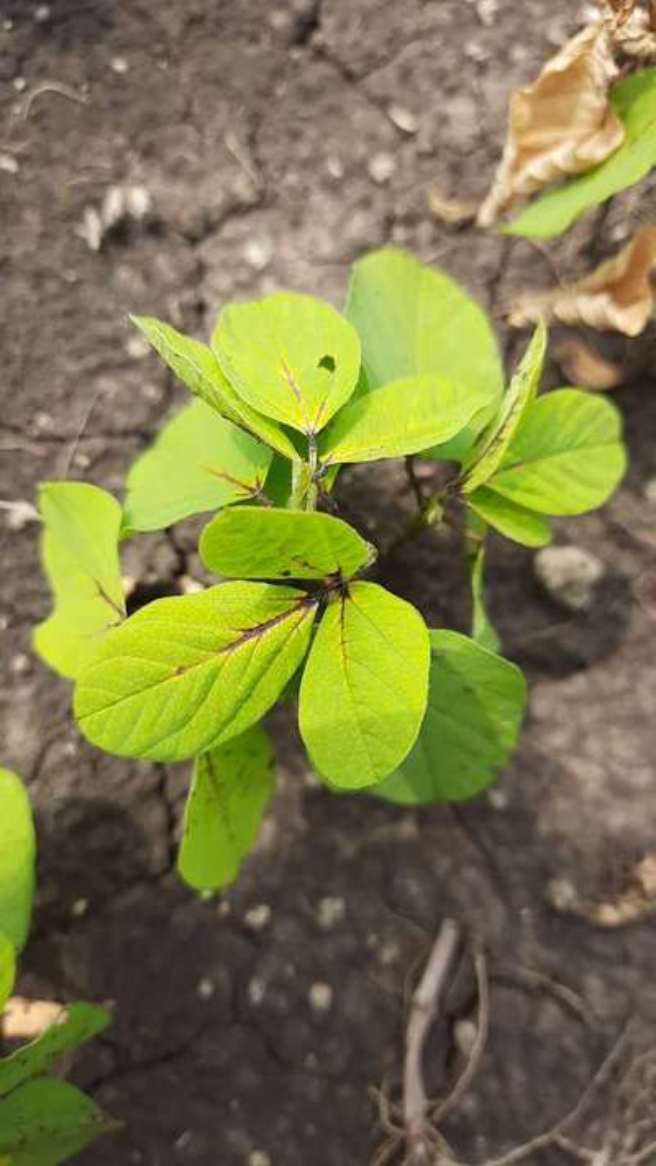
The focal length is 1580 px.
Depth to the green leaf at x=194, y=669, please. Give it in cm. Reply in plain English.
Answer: In this image, the depth of the green leaf at x=194, y=669 is roughly 27.4 cm.
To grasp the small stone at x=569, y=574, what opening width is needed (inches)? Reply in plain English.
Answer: The physical width of the small stone at x=569, y=574 comes out to 0.6 in.
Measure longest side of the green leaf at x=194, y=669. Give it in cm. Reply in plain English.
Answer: The longest side of the green leaf at x=194, y=669 is approximately 4.6 cm.
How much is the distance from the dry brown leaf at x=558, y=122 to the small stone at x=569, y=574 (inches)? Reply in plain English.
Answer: As the crow flies, the dry brown leaf at x=558, y=122 to the small stone at x=569, y=574 is 4.1 in.
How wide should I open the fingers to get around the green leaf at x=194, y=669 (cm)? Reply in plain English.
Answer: The true width of the green leaf at x=194, y=669 is 2.7 cm.
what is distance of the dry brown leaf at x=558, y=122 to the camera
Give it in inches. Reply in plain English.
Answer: The dry brown leaf at x=558, y=122 is at a depth of 13.6 in.
